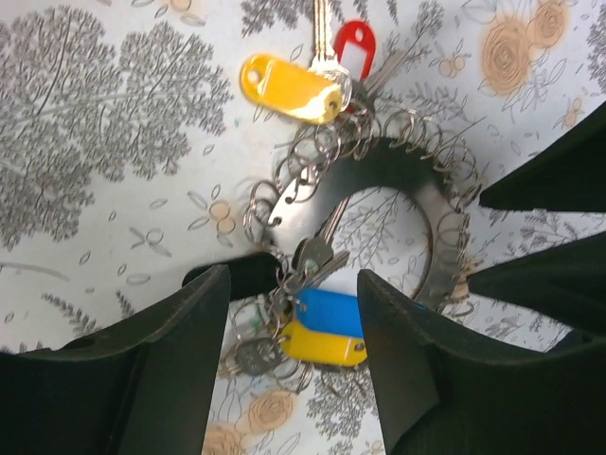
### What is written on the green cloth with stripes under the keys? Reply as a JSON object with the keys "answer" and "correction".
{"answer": null, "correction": "The surface under the keys is not green and striped; it is pale with a floral pattern, and no writing is visible on it."}

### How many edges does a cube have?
12 edges

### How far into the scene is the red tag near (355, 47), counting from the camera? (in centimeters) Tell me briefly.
Its depth is about 18.5 cm.

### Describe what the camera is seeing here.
A bunch of keys and colourful tags is threaded with many small metal rings around a dark curved band, lying on a pale surface with a floral pattern. Dark gripper parts reach in from the bottom and the right side of the view.

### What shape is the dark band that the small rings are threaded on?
It is curved like an arch or horseshoe.

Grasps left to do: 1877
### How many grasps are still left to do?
1877 grasps

